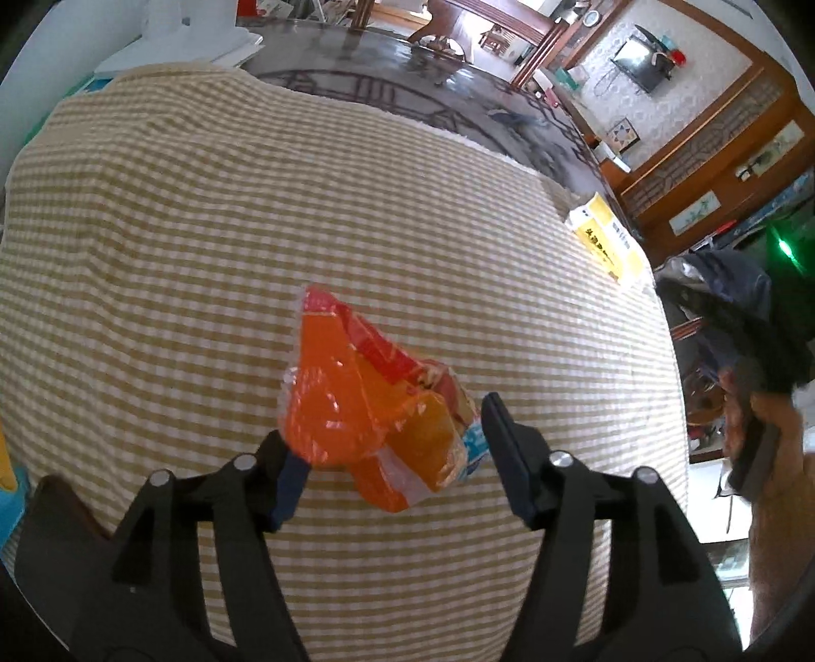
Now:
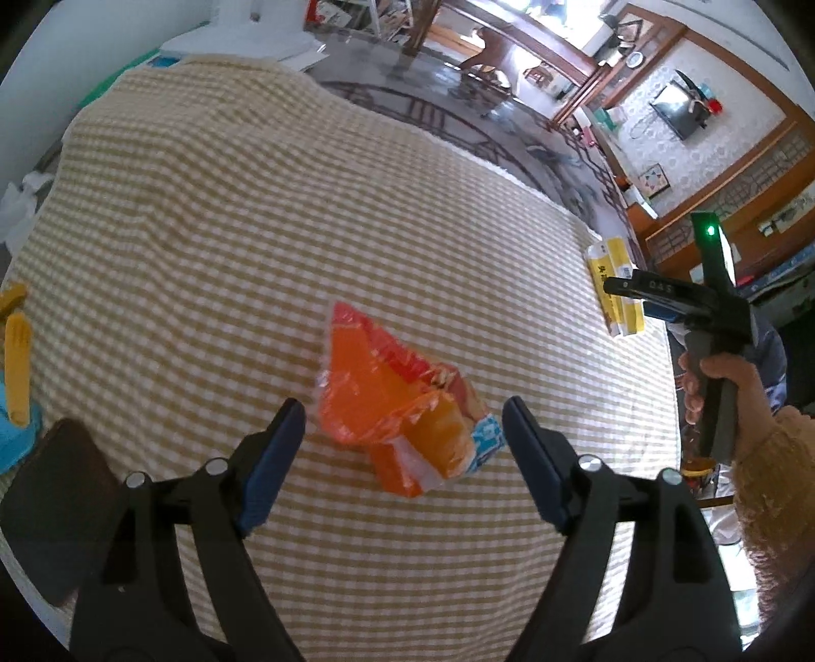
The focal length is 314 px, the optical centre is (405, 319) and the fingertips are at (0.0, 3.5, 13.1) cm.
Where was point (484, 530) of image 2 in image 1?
[489, 530]
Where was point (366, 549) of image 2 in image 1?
[365, 569]
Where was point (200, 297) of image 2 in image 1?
[149, 327]
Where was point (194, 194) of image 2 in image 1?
[131, 216]
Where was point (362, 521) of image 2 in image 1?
[356, 541]
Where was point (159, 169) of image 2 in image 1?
[93, 197]
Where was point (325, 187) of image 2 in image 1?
[268, 183]
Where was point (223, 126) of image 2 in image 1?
[155, 138]
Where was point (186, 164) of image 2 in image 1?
[119, 186]
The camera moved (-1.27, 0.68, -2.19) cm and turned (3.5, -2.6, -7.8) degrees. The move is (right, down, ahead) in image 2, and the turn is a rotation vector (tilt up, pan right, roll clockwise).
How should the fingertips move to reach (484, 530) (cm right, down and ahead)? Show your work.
Same point in image 1: (489, 530)
Lens distortion: large, but it has little effect on this depth
Corrected for the turn = (489, 530) rotated by (-3.5, 2.6, 7.8) degrees = (476, 573)
Shift in y = 573 - 530 = 43 px
Pixels from centre = 573 - 319 = 254 px
Depth = (focal length · move down - pixels from centre · move ahead) / shift = (314 · 0.68 - 254 · (-2.19)) / 43 = (213.52 - (-556.26)) / 43 = 769.78 / 43 = 17.9 cm
Right of the camera ≈ 5.5 cm
Down from the camera ≈ 14.8 cm
Offset = (right, down, depth) - fingertips = (5.5, 14.8, 17.9) - (0.0, 3.5, 13.1) = (5.5, 11.3, 4.8) cm
Between the fingers? no
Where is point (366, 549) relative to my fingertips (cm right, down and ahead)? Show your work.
Same point in image 1: (365, 569)
Lens distortion: too large to triangulate
Depth ≈ 14.2 cm
Right of the camera ≈ -2.2 cm
Down from the camera ≈ 13.1 cm
Offset = (right, down, depth) - fingertips = (-2.2, 13.1, 14.2) - (0.0, 3.5, 13.1) = (-2.2, 9.6, 1.1) cm
Between the fingers? no
